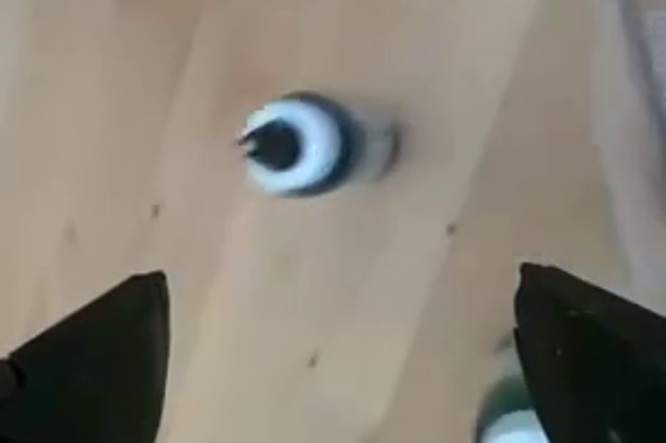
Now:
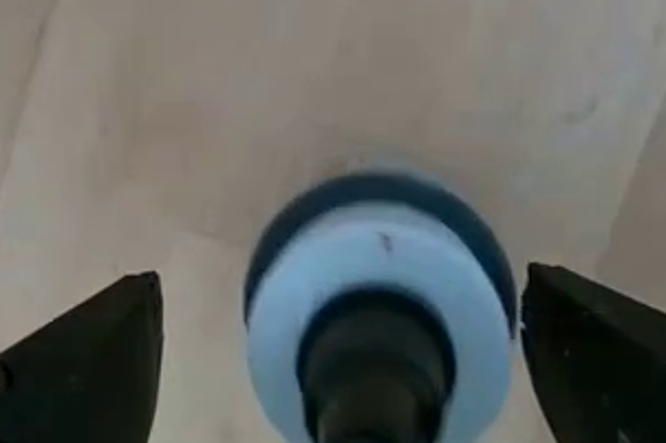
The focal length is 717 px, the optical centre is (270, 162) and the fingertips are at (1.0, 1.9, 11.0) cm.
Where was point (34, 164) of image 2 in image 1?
[183, 112]
